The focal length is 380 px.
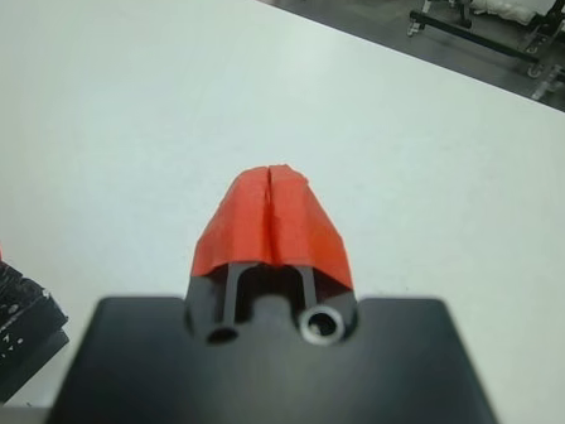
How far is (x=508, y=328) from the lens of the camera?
254mm

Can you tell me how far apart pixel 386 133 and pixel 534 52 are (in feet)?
8.478

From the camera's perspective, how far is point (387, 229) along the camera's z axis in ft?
0.987

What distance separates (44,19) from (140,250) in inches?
16.23

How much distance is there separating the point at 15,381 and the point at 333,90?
39.9 cm

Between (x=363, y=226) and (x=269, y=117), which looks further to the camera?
(x=269, y=117)

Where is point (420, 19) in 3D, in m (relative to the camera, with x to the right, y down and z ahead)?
(0.895, -1.249, 2.471)

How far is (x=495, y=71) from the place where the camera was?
224.2 centimetres

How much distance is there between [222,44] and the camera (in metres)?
0.491

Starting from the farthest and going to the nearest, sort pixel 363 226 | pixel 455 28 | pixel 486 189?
pixel 455 28, pixel 486 189, pixel 363 226

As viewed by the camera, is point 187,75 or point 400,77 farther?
point 400,77

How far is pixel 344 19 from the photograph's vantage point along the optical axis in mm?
2492

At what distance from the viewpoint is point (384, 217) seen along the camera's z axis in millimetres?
309

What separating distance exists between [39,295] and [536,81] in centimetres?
271.0

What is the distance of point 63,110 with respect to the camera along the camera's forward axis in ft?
1.133

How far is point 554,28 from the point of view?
2.251 meters

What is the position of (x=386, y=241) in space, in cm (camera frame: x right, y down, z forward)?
(7.9, 2.3, 29.2)

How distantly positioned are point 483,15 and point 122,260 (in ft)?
11.133

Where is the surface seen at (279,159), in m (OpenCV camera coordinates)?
(-0.003, -0.047, 0.340)

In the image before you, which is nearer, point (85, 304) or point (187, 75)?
point (85, 304)

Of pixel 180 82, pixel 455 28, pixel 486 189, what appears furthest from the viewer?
pixel 455 28

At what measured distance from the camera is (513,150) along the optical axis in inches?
16.10

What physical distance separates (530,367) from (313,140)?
0.244m
